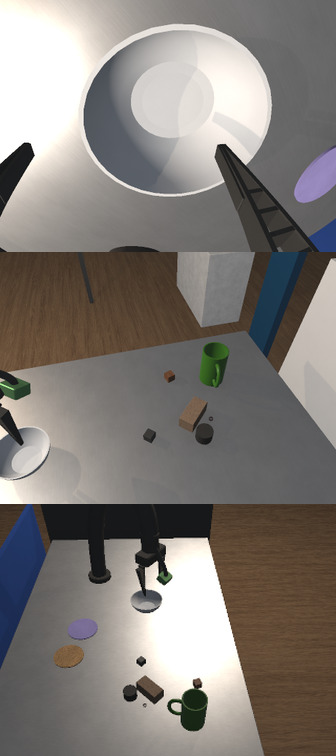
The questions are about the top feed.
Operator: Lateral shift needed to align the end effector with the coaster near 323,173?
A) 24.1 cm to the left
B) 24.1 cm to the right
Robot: B
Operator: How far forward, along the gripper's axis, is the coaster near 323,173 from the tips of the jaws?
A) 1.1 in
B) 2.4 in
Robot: B
